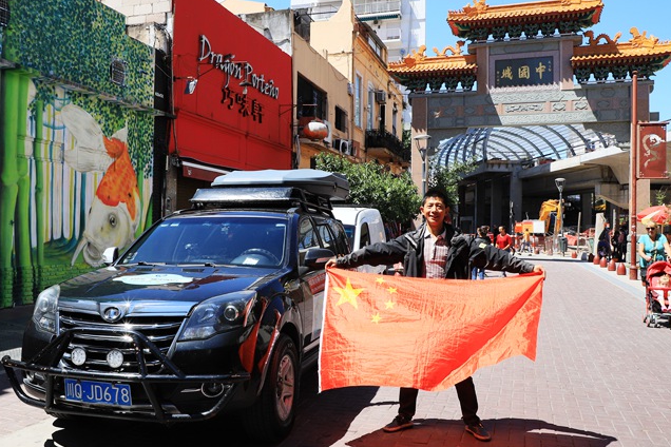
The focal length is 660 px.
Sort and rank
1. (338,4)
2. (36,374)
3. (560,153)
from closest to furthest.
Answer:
(36,374)
(560,153)
(338,4)

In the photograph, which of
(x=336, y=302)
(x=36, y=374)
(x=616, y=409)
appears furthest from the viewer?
(x=616, y=409)

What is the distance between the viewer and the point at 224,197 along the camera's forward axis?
279 inches

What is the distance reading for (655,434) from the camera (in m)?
5.51

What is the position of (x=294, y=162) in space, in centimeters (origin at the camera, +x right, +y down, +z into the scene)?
(-169, -251, 2707)

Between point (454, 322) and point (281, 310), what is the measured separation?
128 centimetres

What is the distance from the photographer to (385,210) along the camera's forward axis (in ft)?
88.3

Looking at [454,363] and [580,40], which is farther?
[580,40]

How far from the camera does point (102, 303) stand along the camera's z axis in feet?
14.0

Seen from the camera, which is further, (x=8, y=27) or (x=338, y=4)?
(x=338, y=4)

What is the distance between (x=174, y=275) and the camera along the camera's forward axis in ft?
16.1

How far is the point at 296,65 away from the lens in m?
26.4

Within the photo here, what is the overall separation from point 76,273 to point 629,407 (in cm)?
1042

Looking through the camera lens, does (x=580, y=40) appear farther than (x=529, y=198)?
No

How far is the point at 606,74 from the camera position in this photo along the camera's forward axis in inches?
1206

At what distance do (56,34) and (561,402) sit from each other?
36.3 feet

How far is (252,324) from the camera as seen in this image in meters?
4.41

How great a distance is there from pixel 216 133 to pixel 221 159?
857 millimetres

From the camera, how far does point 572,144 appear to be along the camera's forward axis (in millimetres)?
48107

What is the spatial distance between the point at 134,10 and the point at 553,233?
3806cm

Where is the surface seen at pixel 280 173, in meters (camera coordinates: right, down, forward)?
(-0.83, -0.75, 9.72)

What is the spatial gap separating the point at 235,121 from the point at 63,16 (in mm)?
8847

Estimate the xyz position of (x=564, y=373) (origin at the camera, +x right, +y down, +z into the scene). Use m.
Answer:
(2.61, 1.72, 7.78)
